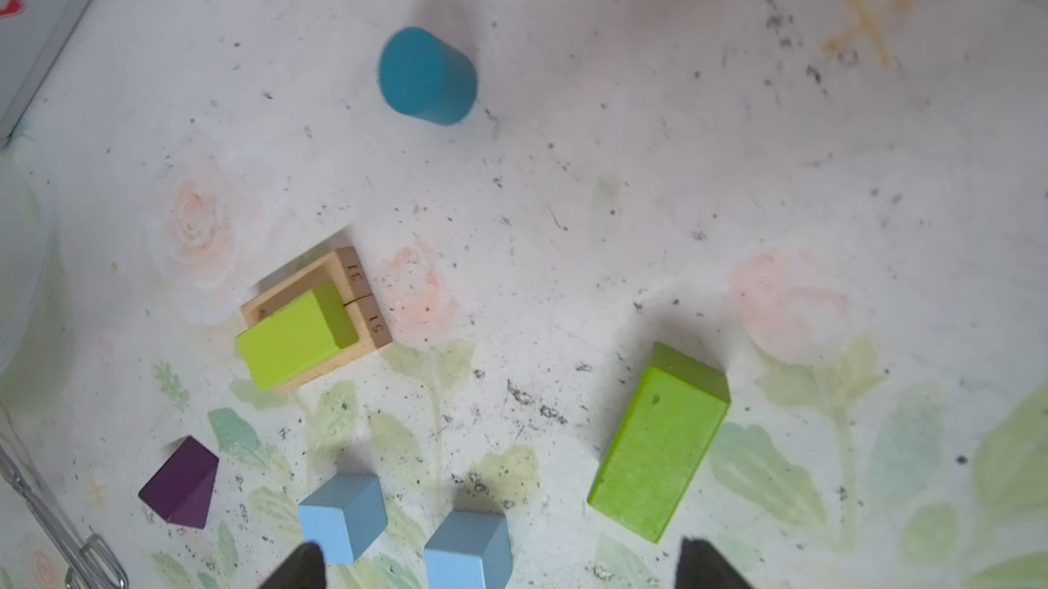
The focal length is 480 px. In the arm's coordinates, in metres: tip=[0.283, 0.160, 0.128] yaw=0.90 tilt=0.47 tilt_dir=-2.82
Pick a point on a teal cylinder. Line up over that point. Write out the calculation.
Teal cylinder: pixel (427, 76)
Where the gripper would land: (609, 360)
Offset right in the image ≈ -0.068 m
Offset up in the image ≈ 0.106 m
Image right, in the arm's axes = (cos(yaw), sin(yaw)) = (cos(0.90), sin(0.90)) = (0.622, 0.783)
Image up, in the arm's axes = (-sin(yaw), cos(yaw)) = (-0.783, 0.622)
Move = offset right × image right + offset up × image up = -0.068 × (0.622, 0.783) + 0.106 × (-0.783, 0.622) = (-0.125, 0.013) m
Target = tip + move = (0.283, 0.160) + (-0.125, 0.013) = (0.158, 0.173) m
Distance to move = √((-0.125)² + 0.013²) = 0.126 m
Lined up to begin with (within 0.02 m)? 0.126 ≥ 0.02, so no
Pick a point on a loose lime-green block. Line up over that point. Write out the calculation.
Loose lime-green block: pixel (660, 441)
Where the gripper would land: (609, 360)
Offset right in the image ≈ 0.024 m
Offset up in the image ≈ -0.016 m
Image right, in the arm's axes = (cos(yaw), sin(yaw)) = (cos(0.90), sin(0.90)) = (0.622, 0.783)
Image up, in the arm's axes = (-sin(yaw), cos(yaw)) = (-0.783, 0.622)
Move = offset right × image right + offset up × image up = 0.024 × (0.622, 0.783) + (-0.016) × (-0.783, 0.622) = (0.027, 0.009) m
Target = tip + move = (0.283, 0.160) + (0.027, 0.009) = (0.310, 0.169) m
Distance to move = √(0.027² + 0.009²) = 0.028 m
Lined up to begin with (within 0.02 m)? 0.028 ≥ 0.02, so no
